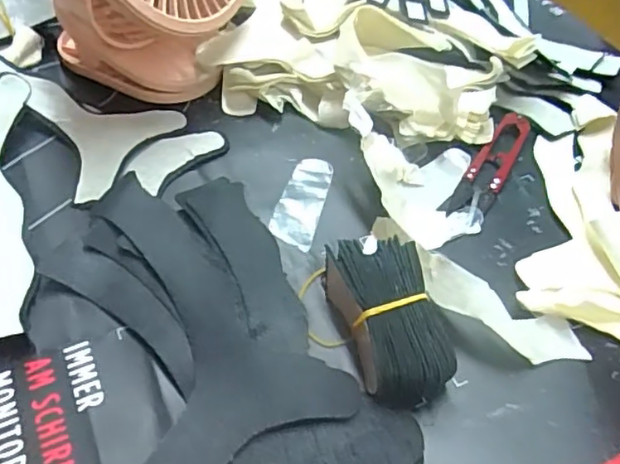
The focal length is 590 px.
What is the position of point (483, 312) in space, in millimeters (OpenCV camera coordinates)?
(84, 39, 284)

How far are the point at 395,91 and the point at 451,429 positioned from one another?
20.0 centimetres

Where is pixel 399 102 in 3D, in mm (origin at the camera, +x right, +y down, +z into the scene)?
(55, -80, 363)

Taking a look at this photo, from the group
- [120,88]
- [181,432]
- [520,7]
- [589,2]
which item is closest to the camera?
[181,432]

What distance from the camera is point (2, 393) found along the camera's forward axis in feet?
0.92

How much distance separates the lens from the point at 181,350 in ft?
0.95

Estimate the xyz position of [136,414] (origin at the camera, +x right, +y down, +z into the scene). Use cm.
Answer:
(-8.1, 8.6, 27.5)

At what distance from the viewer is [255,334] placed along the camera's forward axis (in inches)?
11.35

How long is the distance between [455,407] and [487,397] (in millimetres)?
17

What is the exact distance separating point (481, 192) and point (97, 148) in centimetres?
24.4

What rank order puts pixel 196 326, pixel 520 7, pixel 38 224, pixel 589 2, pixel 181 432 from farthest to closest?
pixel 589 2 > pixel 520 7 > pixel 38 224 > pixel 196 326 > pixel 181 432

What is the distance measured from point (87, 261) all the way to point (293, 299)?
0.12 meters

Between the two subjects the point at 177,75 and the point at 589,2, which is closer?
the point at 177,75

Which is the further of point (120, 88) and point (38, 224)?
point (120, 88)

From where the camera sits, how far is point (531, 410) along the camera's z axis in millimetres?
281

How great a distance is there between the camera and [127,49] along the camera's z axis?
0.38 m

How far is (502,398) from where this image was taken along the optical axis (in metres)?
0.28

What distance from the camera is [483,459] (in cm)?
26.8

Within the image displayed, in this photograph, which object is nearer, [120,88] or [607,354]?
[607,354]

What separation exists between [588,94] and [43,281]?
1.203 feet

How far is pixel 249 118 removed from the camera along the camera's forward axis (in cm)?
40.5

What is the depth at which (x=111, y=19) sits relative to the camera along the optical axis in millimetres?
341

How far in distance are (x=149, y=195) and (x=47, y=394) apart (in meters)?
0.12
